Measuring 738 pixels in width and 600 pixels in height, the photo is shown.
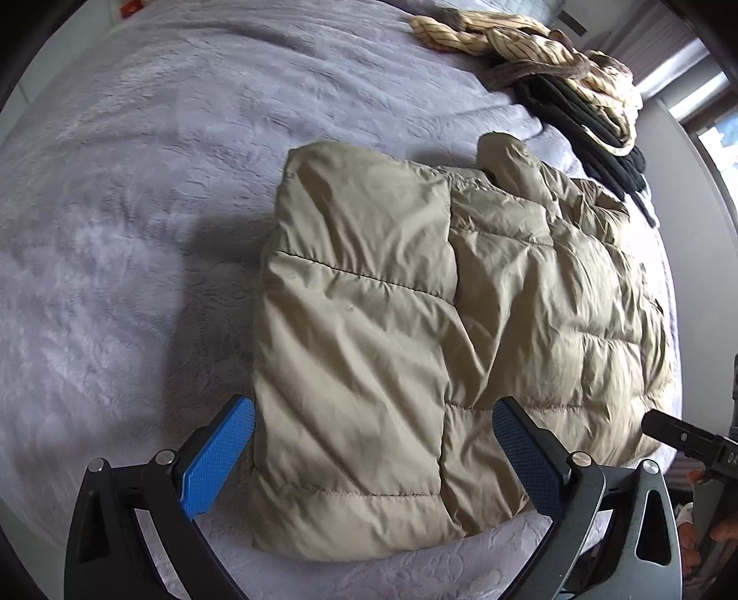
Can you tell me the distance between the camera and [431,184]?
0.580ft

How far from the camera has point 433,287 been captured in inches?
6.43

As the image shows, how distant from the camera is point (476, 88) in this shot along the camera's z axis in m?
0.353

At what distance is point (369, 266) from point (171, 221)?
0.170m

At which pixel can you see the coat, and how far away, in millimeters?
(392, 323), 151 millimeters

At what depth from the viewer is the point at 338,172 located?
0.508ft

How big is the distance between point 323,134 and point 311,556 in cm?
33.7

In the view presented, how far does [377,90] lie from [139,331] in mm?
371

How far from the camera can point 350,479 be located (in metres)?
0.126

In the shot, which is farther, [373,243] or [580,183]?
[580,183]

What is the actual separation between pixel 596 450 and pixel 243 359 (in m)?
0.281

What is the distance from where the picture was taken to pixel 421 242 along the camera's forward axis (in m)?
0.163

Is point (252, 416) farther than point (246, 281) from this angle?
No

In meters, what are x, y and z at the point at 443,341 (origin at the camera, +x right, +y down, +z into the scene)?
(0.041, 0.014, 0.161)

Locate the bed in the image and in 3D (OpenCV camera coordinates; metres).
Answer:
(138,207), at (-0.202, -0.094, 0.172)

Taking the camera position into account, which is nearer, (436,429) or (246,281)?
(436,429)

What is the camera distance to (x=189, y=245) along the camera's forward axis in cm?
18.1

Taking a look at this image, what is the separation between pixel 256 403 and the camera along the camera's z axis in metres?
0.122

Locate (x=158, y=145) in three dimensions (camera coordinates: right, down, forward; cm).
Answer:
(-21.4, -17.1, 18.8)
